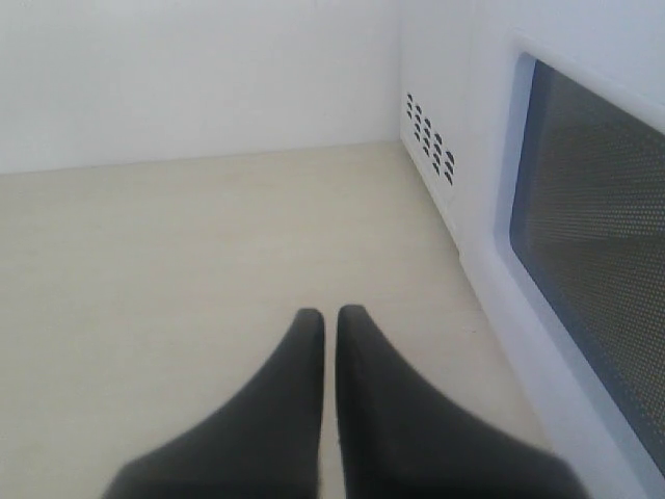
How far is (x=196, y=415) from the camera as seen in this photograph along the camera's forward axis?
330 millimetres

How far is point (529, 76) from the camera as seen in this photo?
0.952 feet

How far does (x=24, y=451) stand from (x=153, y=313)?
0.13m

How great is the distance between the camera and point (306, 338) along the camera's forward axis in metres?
0.10

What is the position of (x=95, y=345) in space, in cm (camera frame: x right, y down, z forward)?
(-17.6, 8.9, 38.6)

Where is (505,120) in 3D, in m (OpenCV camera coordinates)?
(0.105, -0.064, 0.309)

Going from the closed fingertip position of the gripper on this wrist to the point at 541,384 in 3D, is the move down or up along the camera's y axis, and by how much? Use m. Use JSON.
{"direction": "down", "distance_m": 0.062}

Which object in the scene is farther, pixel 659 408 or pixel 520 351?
pixel 520 351

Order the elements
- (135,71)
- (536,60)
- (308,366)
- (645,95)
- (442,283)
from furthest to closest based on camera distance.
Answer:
1. (135,71)
2. (442,283)
3. (536,60)
4. (645,95)
5. (308,366)

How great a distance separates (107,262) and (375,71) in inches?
14.48

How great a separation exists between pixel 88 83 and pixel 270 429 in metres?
0.61

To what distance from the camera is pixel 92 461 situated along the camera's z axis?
30.6 centimetres

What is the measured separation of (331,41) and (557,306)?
16.16 inches

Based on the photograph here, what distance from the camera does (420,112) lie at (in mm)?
554

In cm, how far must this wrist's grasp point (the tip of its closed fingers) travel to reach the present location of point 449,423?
5.4

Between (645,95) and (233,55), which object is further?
(233,55)

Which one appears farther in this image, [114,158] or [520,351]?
[114,158]

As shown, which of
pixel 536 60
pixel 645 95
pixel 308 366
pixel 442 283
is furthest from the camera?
pixel 442 283

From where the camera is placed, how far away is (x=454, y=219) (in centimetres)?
46.0

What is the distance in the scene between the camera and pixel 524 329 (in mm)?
321

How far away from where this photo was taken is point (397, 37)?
59.5cm

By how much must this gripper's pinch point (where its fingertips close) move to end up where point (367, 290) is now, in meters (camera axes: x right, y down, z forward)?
(0.029, 0.022, 0.311)

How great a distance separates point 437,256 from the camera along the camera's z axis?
0.47 meters

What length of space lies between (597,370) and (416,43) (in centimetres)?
39.2

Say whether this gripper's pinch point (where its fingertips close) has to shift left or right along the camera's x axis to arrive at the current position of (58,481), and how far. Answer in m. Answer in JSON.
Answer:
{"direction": "left", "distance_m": 0.157}

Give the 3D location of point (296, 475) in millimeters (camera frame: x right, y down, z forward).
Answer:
(-4, 26, 53)

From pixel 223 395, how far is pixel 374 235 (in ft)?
0.73
